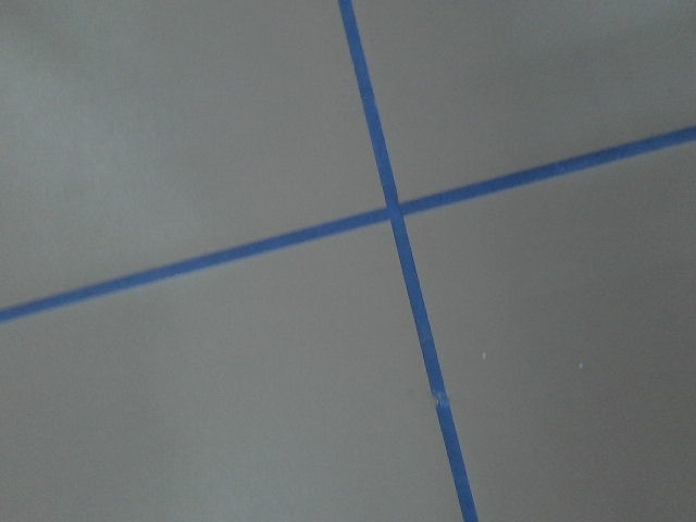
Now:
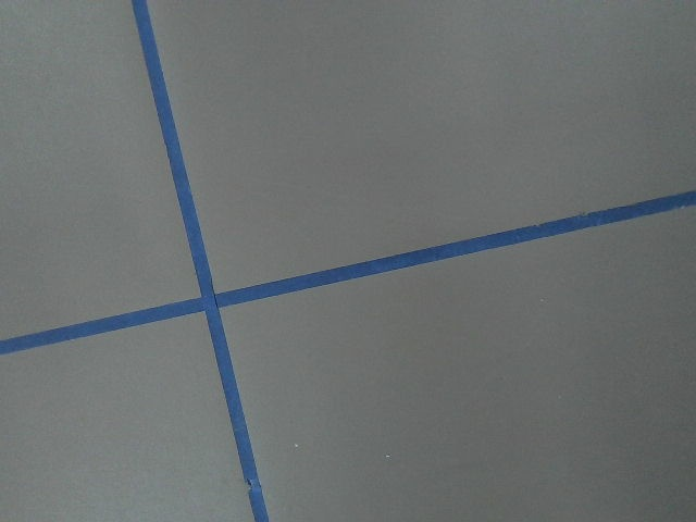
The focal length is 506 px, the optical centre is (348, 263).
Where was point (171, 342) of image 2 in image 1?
[357, 252]
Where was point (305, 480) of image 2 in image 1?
[495, 391]
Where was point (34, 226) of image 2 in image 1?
[230, 150]
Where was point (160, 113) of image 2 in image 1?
[346, 40]
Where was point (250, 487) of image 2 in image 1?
[438, 401]
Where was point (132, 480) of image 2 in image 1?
[318, 393]
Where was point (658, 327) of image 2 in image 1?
out of view
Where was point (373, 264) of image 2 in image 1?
[558, 167]
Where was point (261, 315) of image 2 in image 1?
[445, 223]
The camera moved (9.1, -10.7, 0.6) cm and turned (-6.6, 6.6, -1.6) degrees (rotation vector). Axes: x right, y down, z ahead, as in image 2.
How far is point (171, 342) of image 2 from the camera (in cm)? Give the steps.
In image 1: (357, 252)
Lens distortion: small
Without the rotation = (357, 252) rotated by (6.6, -6.6, 1.6) degrees = (299, 192)
Shift in y = 192 - 342 = -150 px
Pixels from centre = 192 - 263 = -71 px
Depth = (focal length · move down - pixels from centre · move ahead) / shift = (506 · (-10.7) - (-71) · 0.6) / (-150) = (-5414.2 - (-42.6)) / (-150) = -5371.6 / (-150) = 35.8 cm
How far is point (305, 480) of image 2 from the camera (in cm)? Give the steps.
In image 1: (495, 391)
Lens distortion: small
Without the rotation = (495, 391) rotated by (6.6, -6.6, 1.6) degrees = (428, 331)
Shift in y = 331 - 480 = -149 px
Pixels from centre = 331 - 263 = 68 px
Depth = (focal length · move down - pixels from centre · move ahead) / shift = (506 · (-10.7) - 68 · 0.6) / (-149) = (-5414.2 - 40.8) / (-149) = -5455 / (-149) = 36.6 cm
